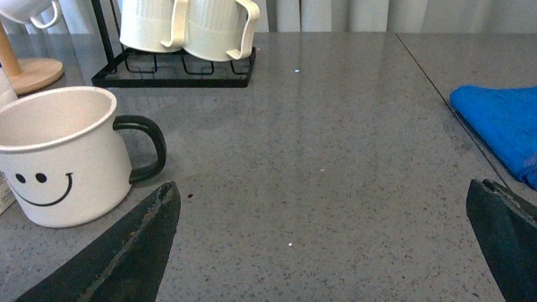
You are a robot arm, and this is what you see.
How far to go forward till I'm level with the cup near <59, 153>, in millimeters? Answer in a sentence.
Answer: Ignoring sideways offset, the cup near <59, 153> is ahead of the fingertips along the approach axis by 123 mm.
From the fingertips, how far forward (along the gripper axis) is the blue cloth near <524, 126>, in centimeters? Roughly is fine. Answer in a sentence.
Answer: The remaining forward travel before the fingers are even with the blue cloth near <524, 126> is 24 cm.
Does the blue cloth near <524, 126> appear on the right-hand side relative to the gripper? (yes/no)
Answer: yes
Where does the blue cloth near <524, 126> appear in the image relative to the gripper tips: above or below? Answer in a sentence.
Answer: The blue cloth near <524, 126> appears above the gripper tips in the image.
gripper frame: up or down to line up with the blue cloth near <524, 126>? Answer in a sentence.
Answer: In gripper coordinates, the vertical direction toward the blue cloth near <524, 126> is down.
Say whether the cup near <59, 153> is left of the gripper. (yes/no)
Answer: yes
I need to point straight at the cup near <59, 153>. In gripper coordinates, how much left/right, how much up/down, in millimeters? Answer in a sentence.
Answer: To center the cup near <59, 153> on the tool axis, the gripper moves 166 mm to the left and 82 mm down.
